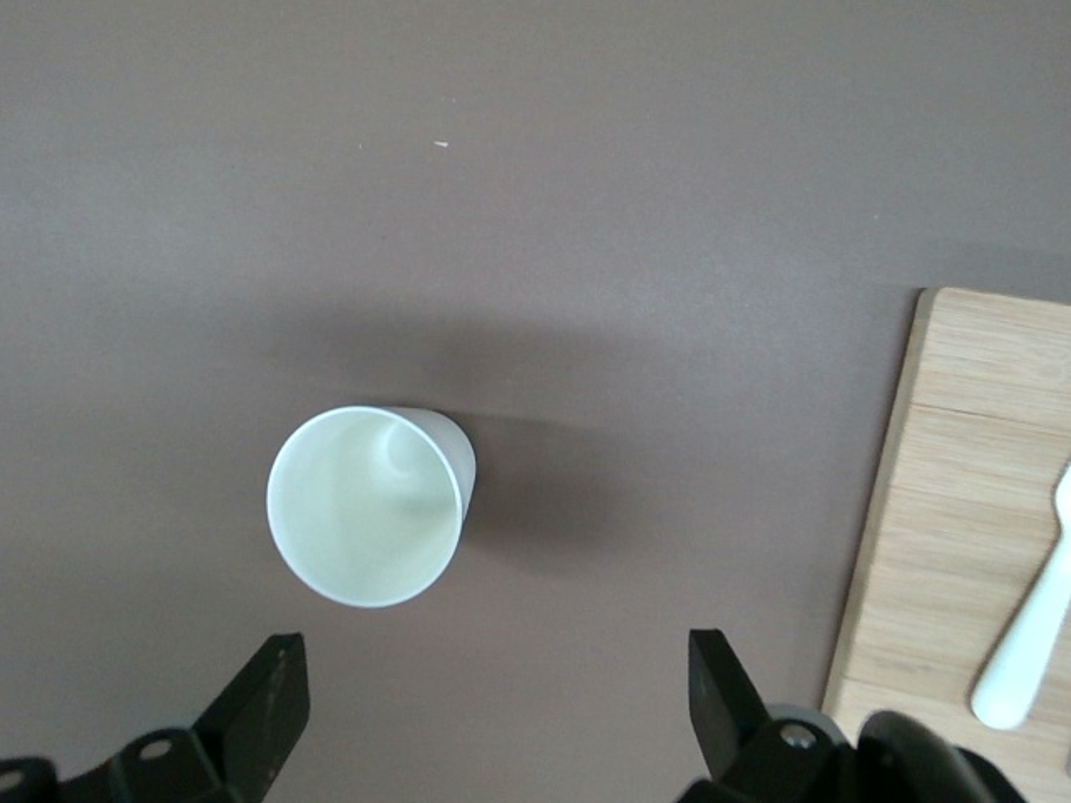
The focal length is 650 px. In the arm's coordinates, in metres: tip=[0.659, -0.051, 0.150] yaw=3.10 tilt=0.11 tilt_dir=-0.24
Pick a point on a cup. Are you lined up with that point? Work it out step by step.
Cup: at (370, 484)
Spot straight below the gripper: (546, 499)
Gap right in the picture ≈ -0.084 m
Gap up in the picture ≈ 0.008 m
Picture right, in the arm's axes = (cos(yaw), sin(yaw)) = (cos(3.10), sin(3.10)) = (-0.999, 0.042)
Picture up, in the arm's axes = (-sin(yaw), cos(yaw)) = (-0.042, -0.999)
Move = gap right · picture right + gap up · picture up = -0.084 · (-0.999, 0.042) + 0.008 · (-0.042, -0.999) = (0.084, -0.012) m
Goal = tip + move = (0.659, -0.051) + (0.084, -0.012) = (0.743, -0.063) m
Distance to move = √(0.084² + (-0.012)²) = 0.085 m
Lined up (within 0.02 m)? 0.085 ≥ 0.02, so no
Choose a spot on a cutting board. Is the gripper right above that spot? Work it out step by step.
Cutting board: at (961, 531)
Spot straight below the gripper: (546, 499)
Gap right in the picture ≈ 0.184 m
Gap up in the picture ≈ -0.009 m
Picture right, in the arm's axes = (cos(yaw), sin(yaw)) = (cos(3.10), sin(3.10)) = (-0.999, 0.042)
Picture up, in the arm's axes = (-sin(yaw), cos(yaw)) = (-0.042, -0.999)
Move = gap right · picture right + gap up · picture up = 0.184 · (-0.999, 0.042) + (-0.009) · (-0.042, -0.999) = (-0.183, 0.017) m
Goal = tip + move = (0.659, -0.051) + (-0.183, 0.017) = (0.476, -0.034) m
Distance to move = √((-0.183)² + 0.017²) = 0.184 m
Lined up (within 0.02 m)? 0.184 ≥ 0.02, so no
